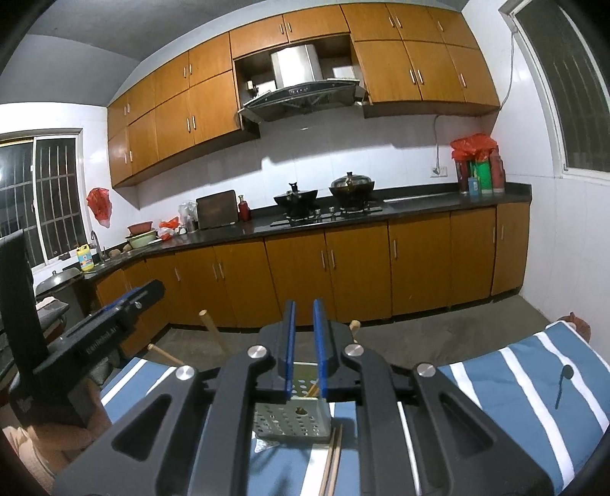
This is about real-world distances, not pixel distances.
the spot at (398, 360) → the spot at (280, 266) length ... 0.93 meters.
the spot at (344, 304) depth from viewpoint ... 1.51 meters.
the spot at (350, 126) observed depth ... 1.69 meters.
